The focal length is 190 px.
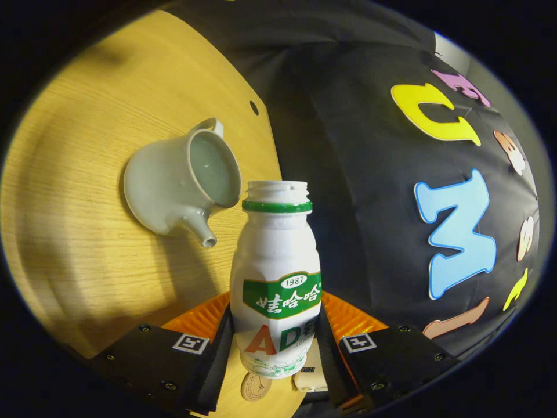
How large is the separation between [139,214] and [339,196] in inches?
17.70

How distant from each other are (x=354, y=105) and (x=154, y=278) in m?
0.656

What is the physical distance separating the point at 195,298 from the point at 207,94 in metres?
0.427

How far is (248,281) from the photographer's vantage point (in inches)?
3.28

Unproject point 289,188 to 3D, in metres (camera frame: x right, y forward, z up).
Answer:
(0.005, 0.087, 0.011)

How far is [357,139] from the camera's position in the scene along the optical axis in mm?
467

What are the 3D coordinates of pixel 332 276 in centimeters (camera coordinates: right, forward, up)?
(14.4, 44.9, -20.3)

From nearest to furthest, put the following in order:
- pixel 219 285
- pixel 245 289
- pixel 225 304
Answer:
pixel 245 289, pixel 225 304, pixel 219 285

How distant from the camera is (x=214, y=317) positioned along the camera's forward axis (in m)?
0.088

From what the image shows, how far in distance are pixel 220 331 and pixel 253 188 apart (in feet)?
0.292

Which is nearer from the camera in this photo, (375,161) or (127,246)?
(127,246)

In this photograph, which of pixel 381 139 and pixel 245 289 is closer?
pixel 245 289

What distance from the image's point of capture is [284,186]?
8.6 centimetres

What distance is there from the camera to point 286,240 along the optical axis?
85mm

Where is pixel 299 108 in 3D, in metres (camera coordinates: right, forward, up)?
(0.070, 0.527, 0.379)

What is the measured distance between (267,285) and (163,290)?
132mm

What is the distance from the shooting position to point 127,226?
5.00 inches

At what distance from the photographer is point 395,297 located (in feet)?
1.183

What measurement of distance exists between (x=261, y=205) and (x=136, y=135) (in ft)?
0.636

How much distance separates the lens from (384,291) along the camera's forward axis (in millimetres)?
379

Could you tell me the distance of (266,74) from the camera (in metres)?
0.512

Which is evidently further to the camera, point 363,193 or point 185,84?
point 363,193

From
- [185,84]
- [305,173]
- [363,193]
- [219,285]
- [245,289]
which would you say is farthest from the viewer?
[305,173]
